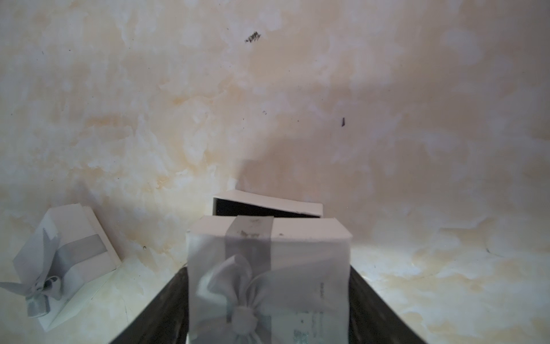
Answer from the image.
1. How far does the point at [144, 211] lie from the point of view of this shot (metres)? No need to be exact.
0.19
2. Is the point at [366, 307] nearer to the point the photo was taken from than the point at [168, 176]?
Yes
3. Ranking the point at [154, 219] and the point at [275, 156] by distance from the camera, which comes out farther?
point at [154, 219]
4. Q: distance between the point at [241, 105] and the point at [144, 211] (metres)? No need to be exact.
0.14
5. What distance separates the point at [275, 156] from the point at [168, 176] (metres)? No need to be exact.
0.10
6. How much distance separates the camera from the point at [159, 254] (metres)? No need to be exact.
0.18
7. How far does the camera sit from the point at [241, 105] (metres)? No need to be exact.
0.16
